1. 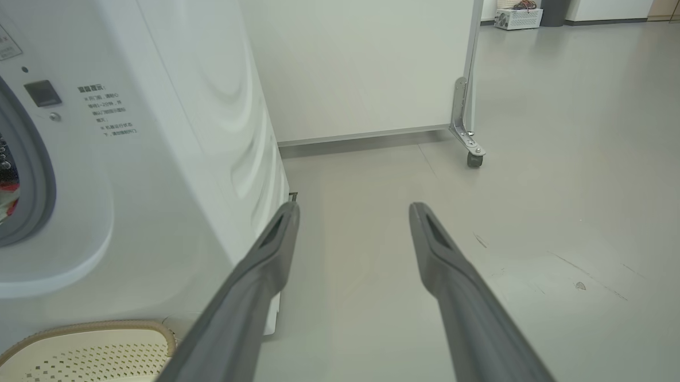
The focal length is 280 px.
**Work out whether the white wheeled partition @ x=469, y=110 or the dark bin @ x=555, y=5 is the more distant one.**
the dark bin

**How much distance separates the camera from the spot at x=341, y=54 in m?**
approx. 0.807 m

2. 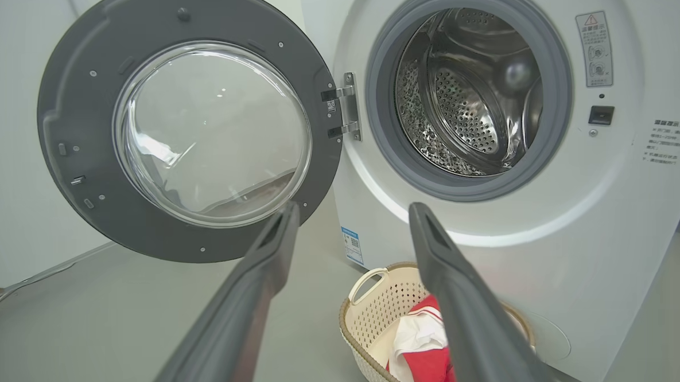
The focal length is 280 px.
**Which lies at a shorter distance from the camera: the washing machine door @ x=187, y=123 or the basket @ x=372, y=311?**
the washing machine door

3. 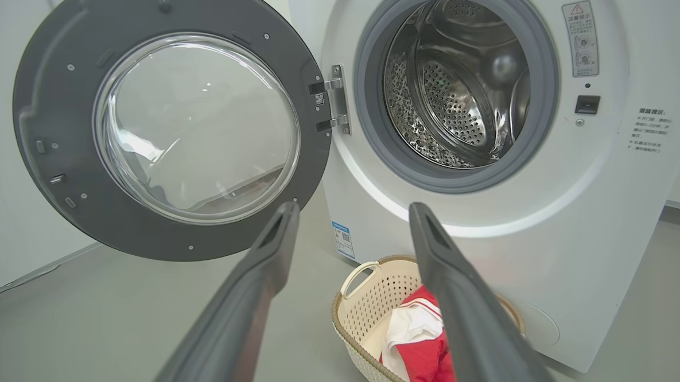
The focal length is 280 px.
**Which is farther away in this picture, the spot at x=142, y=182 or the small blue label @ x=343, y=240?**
the small blue label @ x=343, y=240

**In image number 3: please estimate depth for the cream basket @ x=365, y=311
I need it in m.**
approx. 0.550 m

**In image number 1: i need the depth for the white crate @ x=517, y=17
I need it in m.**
approx. 2.815 m

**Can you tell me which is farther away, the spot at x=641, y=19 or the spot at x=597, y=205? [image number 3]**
the spot at x=597, y=205

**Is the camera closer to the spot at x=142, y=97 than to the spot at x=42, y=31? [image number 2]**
yes

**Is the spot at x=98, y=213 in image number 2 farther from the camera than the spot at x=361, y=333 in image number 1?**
no

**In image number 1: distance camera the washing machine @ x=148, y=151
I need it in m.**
approx. 0.256 m

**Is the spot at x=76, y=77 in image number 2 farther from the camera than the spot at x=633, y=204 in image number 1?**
no

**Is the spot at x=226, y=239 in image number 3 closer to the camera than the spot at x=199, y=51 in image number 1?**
no

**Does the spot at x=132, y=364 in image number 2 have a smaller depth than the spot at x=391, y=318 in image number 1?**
no

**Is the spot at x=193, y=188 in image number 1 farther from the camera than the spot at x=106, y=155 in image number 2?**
no

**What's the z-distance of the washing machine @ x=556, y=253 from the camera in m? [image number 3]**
approx. 0.381 m

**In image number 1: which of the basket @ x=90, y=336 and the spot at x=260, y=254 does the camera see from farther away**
the basket @ x=90, y=336

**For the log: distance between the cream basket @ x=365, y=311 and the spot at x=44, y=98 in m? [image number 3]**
approx. 0.582 m

